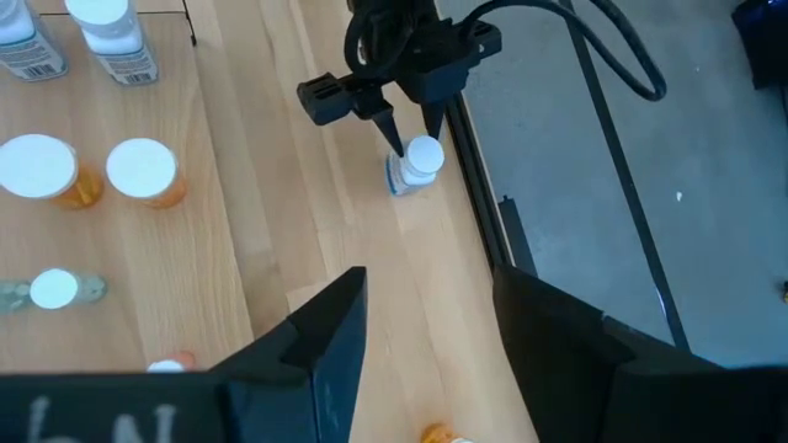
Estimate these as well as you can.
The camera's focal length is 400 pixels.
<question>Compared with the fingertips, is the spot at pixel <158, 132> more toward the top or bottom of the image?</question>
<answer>top</answer>
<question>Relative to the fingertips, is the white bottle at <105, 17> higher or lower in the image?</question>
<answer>higher</answer>
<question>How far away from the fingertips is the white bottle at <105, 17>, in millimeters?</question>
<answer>320</answer>
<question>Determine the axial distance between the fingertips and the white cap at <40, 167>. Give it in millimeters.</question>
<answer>170</answer>
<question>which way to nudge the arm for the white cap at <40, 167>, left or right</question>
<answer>left</answer>
